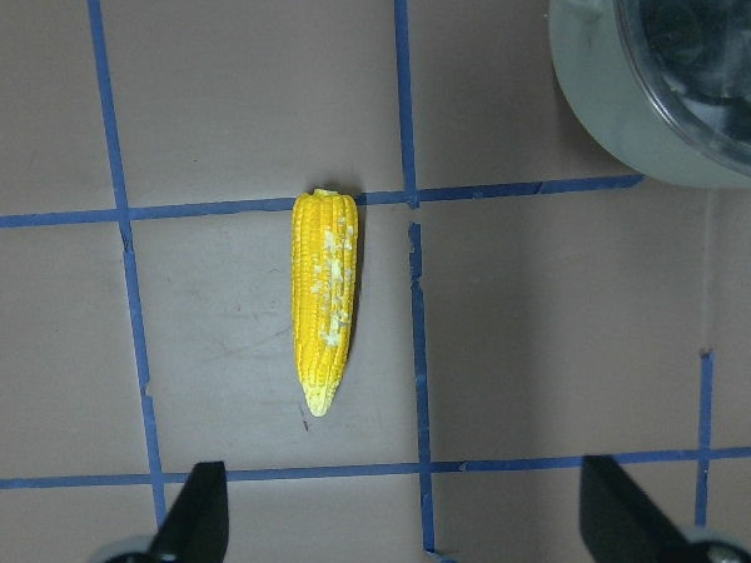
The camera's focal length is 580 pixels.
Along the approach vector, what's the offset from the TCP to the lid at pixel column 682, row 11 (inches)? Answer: 10 inches.
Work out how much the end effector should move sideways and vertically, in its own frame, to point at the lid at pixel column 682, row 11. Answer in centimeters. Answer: The gripper should go 22 centimeters right and 21 centimeters up.
